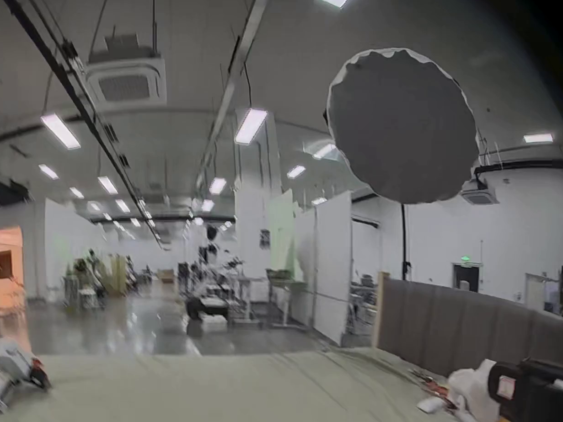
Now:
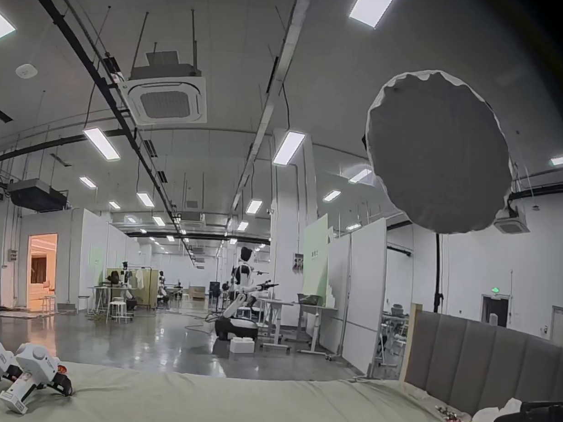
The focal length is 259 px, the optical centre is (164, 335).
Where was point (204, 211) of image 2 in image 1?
[167, 193]
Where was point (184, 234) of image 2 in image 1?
[149, 218]
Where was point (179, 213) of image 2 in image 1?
[143, 196]
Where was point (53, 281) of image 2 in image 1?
[21, 276]
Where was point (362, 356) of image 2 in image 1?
[334, 327]
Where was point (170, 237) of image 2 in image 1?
[135, 222]
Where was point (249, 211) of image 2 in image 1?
[214, 191]
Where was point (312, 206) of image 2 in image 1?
[276, 183]
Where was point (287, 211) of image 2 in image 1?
[251, 188]
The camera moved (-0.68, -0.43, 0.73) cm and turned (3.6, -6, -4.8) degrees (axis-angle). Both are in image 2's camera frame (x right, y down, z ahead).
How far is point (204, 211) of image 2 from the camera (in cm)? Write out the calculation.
In image 1: (167, 193)
Lens distortion: too large to triangulate
Estimated depth ≈ 719.1 cm
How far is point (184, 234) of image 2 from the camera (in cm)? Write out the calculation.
In image 1: (149, 218)
Lens distortion: too large to triangulate
Estimated depth ≈ 701.2 cm
